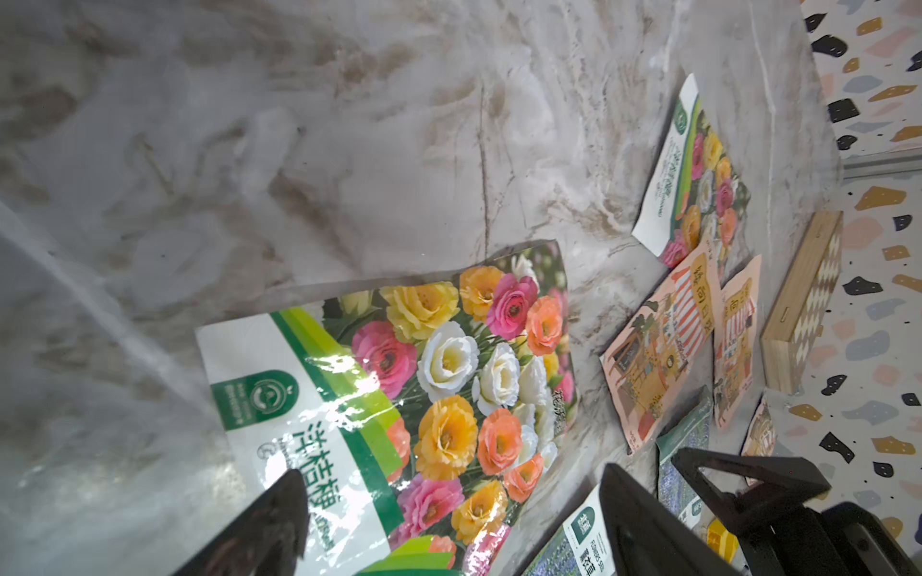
fingertip distance (the multicoloured-flower seed packet at pixel (401, 390)) - 6 centimetres
